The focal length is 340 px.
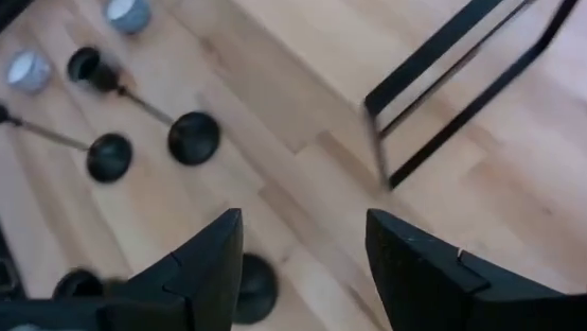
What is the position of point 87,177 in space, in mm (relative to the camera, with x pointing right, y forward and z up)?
(-272, 441, -16)

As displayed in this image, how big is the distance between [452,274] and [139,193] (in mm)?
409

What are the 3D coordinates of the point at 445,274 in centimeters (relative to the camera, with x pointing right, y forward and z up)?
(2.9, 6.8, -2.1)

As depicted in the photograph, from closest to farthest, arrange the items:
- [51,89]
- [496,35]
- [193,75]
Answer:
1. [496,35]
2. [193,75]
3. [51,89]

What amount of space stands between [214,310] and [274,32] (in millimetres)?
209

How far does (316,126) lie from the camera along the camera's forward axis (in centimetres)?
37.4

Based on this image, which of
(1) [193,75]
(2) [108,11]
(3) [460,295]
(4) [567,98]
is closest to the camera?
(3) [460,295]

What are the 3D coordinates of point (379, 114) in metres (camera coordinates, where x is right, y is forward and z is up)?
(0.043, 0.173, 0.025)

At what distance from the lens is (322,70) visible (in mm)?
220

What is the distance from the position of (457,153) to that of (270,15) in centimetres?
21.1

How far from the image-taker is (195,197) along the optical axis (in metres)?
0.389

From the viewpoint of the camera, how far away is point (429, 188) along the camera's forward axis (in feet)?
1.067

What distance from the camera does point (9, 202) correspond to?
46.9cm

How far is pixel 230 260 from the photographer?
83 mm

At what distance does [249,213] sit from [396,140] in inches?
6.64

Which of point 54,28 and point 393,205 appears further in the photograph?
point 54,28

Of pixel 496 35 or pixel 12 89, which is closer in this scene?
pixel 496 35

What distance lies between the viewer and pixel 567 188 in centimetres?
29.6

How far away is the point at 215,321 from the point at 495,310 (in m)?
0.053

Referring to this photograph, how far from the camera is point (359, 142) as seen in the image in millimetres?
356

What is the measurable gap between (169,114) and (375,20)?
0.302m

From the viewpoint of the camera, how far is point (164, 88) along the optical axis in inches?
17.64

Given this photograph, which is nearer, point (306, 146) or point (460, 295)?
point (460, 295)
